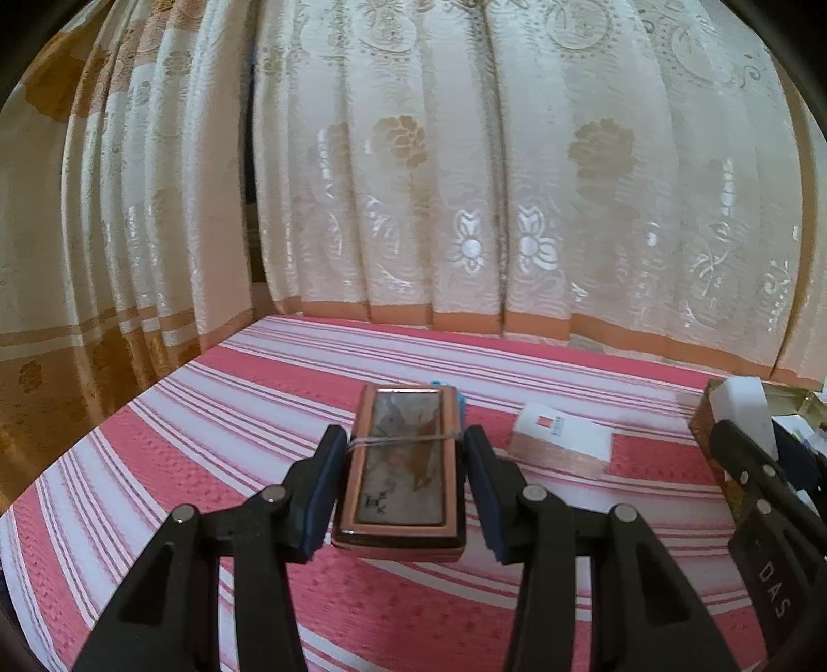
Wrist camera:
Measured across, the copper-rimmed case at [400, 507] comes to 3.9 cm.
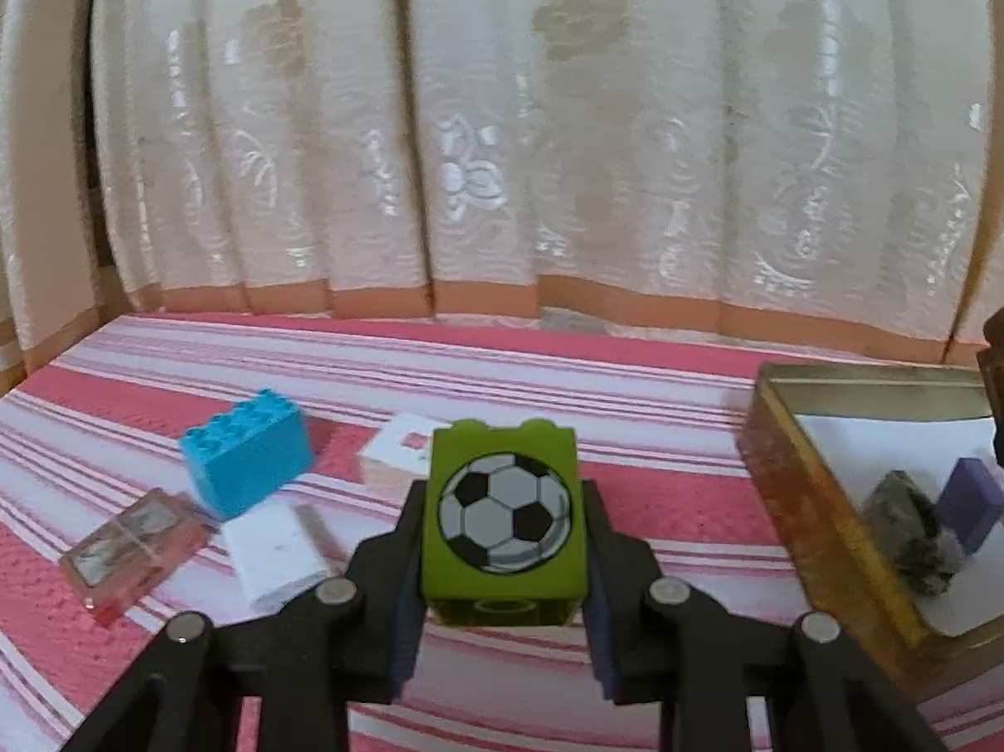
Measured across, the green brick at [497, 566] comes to 3.1 cm.
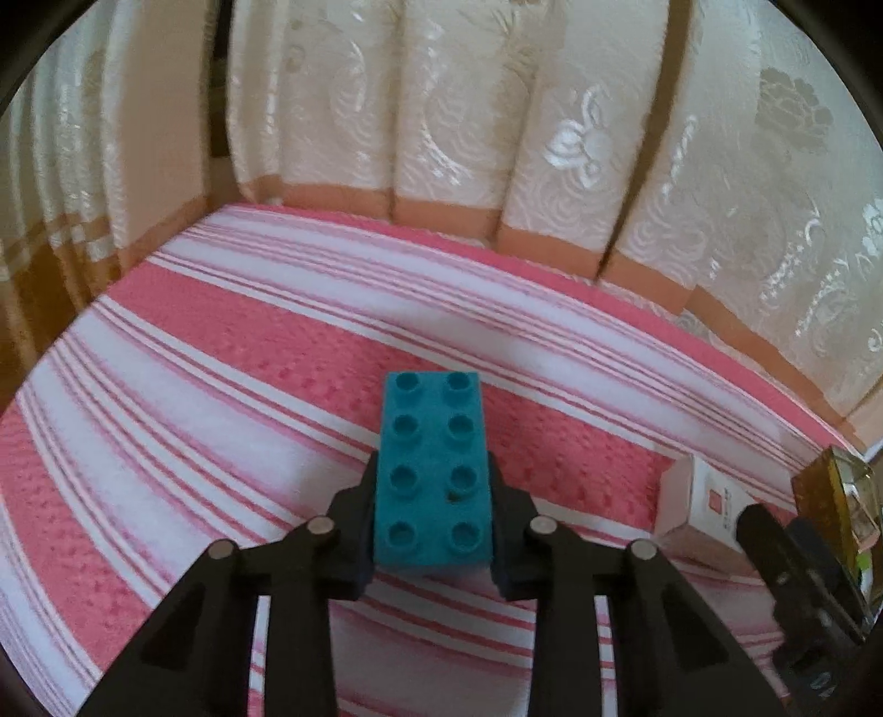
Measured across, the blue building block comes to 3.1 cm.
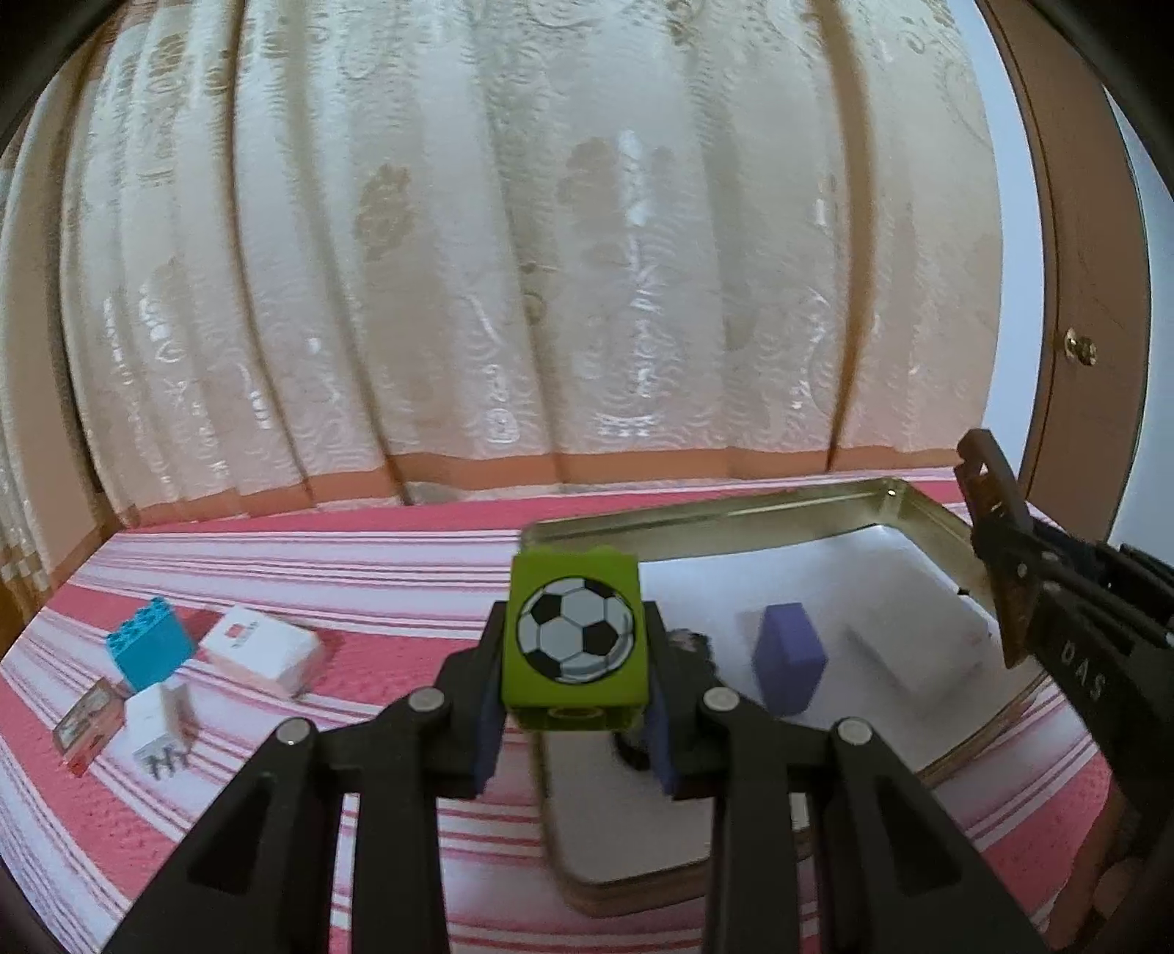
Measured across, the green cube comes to 3.1 cm.
